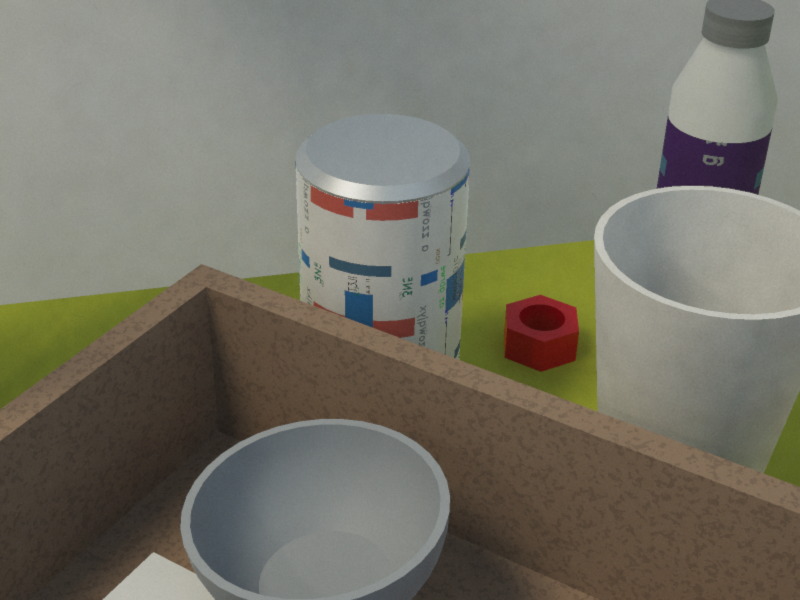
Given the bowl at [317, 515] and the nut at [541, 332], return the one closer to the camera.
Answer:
the bowl
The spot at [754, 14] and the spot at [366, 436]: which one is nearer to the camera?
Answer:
the spot at [366, 436]
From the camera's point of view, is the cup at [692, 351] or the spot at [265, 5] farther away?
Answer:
the spot at [265, 5]
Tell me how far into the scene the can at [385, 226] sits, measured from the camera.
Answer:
0.445 meters
